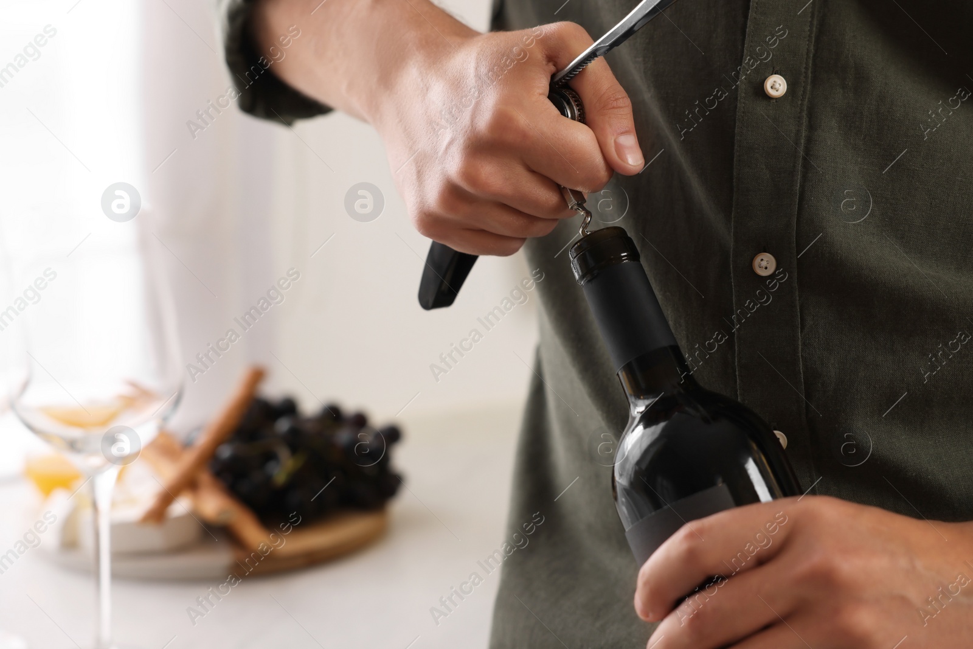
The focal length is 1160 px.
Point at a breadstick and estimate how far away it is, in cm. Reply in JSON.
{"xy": [205, 444], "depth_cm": 98.9}
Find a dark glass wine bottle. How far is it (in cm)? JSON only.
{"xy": [671, 410], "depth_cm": 50.0}
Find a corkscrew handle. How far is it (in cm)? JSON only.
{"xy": [460, 264], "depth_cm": 60.0}
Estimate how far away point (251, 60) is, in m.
0.712
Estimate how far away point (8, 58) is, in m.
1.209
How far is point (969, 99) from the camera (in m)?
0.568
